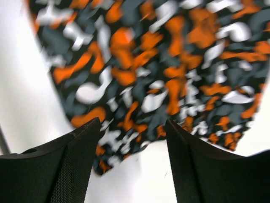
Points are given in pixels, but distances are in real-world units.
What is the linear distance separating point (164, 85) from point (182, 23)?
4.31 inches

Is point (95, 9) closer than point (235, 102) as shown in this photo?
Yes

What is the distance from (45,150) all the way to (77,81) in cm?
19.1

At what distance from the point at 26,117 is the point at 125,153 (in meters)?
0.17

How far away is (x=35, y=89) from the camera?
258 millimetres

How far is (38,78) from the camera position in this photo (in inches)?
10.10

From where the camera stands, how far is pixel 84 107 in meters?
0.26

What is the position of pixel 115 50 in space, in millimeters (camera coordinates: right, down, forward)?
(-37, -78, 258)

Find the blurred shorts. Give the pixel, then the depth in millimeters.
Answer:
(147, 63), 272 millimeters

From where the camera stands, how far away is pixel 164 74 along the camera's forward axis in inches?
10.97

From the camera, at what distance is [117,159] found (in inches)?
11.43

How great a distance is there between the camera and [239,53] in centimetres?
30.7

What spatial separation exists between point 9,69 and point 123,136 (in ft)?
0.67

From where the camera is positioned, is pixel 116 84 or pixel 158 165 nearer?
pixel 116 84

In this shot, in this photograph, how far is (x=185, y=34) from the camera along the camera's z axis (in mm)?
280

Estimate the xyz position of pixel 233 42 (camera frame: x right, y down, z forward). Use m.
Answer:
(0.177, -0.107, 0.305)

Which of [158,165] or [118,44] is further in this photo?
[158,165]

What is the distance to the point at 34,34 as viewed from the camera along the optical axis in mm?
246
